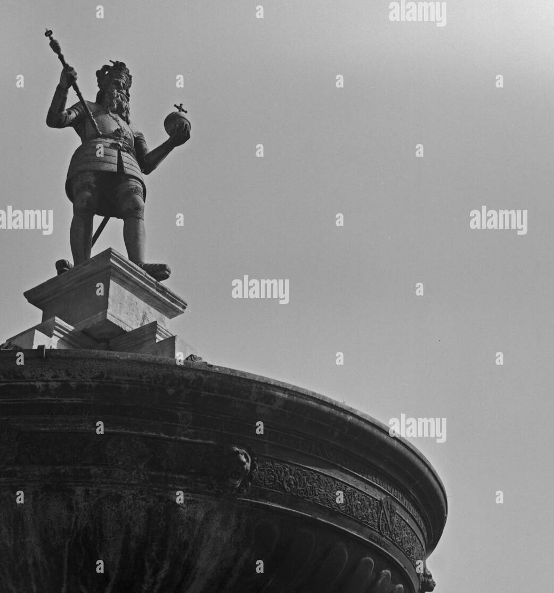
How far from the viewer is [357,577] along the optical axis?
30.1ft

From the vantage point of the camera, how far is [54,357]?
26.7ft

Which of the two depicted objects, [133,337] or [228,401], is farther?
[133,337]

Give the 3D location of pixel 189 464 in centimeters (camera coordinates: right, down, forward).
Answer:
(-54, 103, 836)

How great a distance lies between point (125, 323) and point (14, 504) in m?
2.45

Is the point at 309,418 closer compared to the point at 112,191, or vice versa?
the point at 309,418

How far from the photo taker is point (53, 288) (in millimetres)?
10809

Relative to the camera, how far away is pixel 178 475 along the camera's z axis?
8.32 meters

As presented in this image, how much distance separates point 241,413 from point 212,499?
556 millimetres

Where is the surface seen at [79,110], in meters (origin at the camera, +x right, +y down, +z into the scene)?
(-1.64, -1.54, 11.36)

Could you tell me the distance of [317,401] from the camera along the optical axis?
8660mm

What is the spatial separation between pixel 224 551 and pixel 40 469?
1263 mm

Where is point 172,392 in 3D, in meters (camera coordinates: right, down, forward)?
(-0.63, 0.58, 8.25)

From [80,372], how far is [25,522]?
3.19ft

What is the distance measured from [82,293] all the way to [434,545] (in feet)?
10.9

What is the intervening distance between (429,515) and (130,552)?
260 cm

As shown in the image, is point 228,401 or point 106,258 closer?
point 228,401

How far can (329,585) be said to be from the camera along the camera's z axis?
9.05m

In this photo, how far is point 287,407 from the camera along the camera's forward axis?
8.56 metres

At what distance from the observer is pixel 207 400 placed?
8.34 m

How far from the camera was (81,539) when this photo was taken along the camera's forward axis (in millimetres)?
8249
